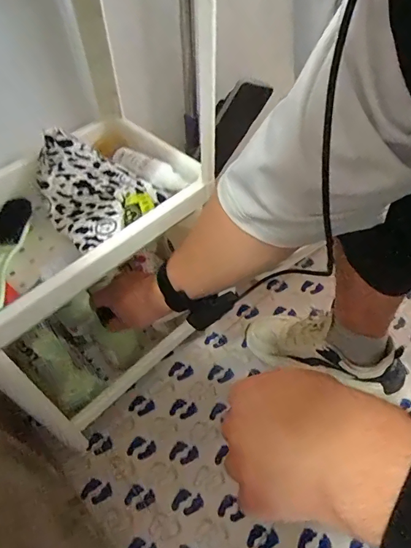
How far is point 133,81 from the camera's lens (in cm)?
63.7

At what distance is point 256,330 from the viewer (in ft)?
2.51

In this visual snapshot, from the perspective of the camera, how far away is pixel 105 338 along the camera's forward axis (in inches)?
27.46

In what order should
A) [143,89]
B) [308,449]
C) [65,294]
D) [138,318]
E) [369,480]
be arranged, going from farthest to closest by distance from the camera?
1. [143,89]
2. [138,318]
3. [65,294]
4. [308,449]
5. [369,480]

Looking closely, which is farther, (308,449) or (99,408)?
(99,408)

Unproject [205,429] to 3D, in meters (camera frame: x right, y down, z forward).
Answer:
(-0.001, 0.287, 0.707)

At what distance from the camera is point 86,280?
0.44 m

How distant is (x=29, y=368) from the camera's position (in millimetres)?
587

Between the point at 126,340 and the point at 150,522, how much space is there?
11.83 inches

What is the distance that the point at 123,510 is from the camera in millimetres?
628

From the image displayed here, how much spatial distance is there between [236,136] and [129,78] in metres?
0.23

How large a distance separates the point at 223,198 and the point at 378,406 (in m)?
0.25

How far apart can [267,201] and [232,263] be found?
0.368 feet

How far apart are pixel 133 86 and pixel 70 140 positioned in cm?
16.7

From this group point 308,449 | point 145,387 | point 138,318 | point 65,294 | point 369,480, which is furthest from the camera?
point 145,387

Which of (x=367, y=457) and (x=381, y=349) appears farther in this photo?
(x=381, y=349)

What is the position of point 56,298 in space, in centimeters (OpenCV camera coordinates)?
(-16.1, 2.6, 42.0)

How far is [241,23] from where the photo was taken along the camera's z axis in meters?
0.73

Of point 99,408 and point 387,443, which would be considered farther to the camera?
point 99,408

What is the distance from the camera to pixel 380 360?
67.1 centimetres

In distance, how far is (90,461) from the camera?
0.67 meters

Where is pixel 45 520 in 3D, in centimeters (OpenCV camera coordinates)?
(-25.7, 39.5, 60.7)

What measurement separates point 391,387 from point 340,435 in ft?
1.96
